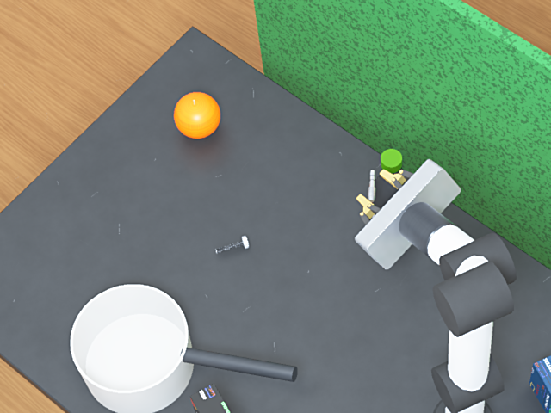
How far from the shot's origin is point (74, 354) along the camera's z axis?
2186mm

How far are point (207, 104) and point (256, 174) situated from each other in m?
0.134

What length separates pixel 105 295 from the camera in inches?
87.95

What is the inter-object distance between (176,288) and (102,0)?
1.465 meters

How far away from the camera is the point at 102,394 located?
2.184m

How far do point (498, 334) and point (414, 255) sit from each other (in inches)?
7.06

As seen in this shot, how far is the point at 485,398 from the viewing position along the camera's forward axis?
2012 millimetres

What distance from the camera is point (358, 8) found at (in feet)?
8.083

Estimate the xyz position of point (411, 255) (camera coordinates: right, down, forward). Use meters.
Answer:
(0.207, 0.074, 2.329)

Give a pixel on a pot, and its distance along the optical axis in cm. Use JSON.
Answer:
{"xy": [145, 351], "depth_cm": 227.9}

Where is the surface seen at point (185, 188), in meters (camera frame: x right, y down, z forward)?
(-0.142, -0.028, 2.414)

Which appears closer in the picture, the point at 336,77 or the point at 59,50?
the point at 336,77

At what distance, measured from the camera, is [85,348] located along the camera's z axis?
7.446ft

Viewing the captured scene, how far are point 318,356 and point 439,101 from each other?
510 millimetres

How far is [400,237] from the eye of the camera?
6.596 ft

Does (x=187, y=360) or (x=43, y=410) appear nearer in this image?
(x=187, y=360)

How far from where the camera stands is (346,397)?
2.226m

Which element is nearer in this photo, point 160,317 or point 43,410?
point 160,317
